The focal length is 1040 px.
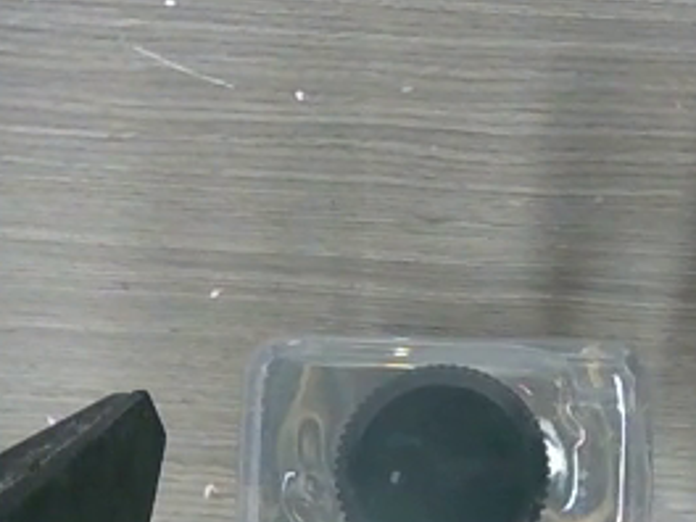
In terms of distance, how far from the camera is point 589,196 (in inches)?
13.52

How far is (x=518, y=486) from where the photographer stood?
0.527ft

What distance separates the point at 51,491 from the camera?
4.53 inches

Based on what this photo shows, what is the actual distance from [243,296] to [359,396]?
0.573 feet

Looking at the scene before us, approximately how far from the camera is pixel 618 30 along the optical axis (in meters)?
0.349

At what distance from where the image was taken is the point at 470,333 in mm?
342

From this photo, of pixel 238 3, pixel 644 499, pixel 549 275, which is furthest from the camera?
pixel 238 3

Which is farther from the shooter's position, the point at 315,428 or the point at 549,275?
the point at 549,275

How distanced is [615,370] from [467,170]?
17.5 centimetres

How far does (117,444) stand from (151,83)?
0.246 metres

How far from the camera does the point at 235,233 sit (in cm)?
35.6

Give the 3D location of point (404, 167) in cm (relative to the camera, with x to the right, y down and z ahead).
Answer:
(2.0, -3.1, 35.2)

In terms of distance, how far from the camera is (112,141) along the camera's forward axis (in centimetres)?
36.4

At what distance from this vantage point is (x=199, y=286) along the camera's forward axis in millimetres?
355

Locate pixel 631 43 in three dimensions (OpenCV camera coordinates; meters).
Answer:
(0.097, -0.074, 0.348)

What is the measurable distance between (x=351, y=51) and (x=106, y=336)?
127mm

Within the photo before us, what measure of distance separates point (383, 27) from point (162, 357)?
0.440ft

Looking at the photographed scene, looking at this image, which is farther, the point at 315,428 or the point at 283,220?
the point at 283,220

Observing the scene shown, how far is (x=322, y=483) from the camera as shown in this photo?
0.178 meters

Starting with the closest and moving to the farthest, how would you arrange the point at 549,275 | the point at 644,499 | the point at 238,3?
1. the point at 644,499
2. the point at 549,275
3. the point at 238,3

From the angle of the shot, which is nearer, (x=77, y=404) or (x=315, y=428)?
(x=315, y=428)

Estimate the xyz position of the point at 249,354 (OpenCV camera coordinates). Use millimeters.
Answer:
(-32, 31, 350)

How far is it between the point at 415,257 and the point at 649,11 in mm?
116
